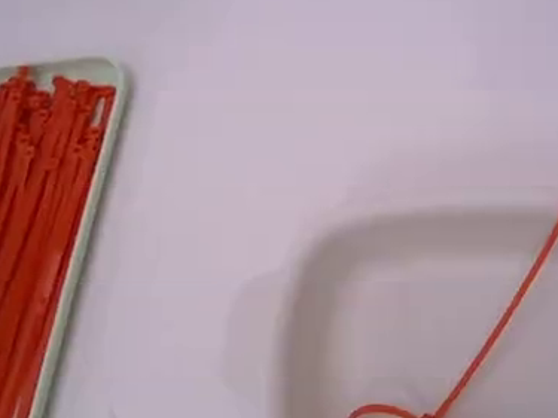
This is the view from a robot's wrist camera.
**Compare the depth of point (380,320) and point (6,374); which is closer to the camera? Reply in plain English.**
Checking point (380,320) against point (6,374), the one with less depth is point (380,320).

**Who's closer to the camera, point (375,333) or point (151,29)? Reply in plain English.**
Out of point (375,333) and point (151,29), closest to the camera is point (375,333).

**How far away does point (514,211) sit from the point where this was shot? Reply in plain English.**
The range from the camera to point (514,211) is 10.5 inches.

**is point (182,48) further away than 34 inches from cam**
no

**Could you estimate how far point (338,344) is from the camera? Reply in plain English.**
The depth of point (338,344) is 11.7 inches.

**Point (151,29) and point (338,344): distance? Reply in plain English.**
The real-world distance between point (151,29) and point (338,344) is approximately 11.3 inches.

**What's the straight distance from point (514,211) over to point (6,374)? Reply in plain English.**
Taking depth into account, point (514,211) and point (6,374) are 12.2 inches apart.

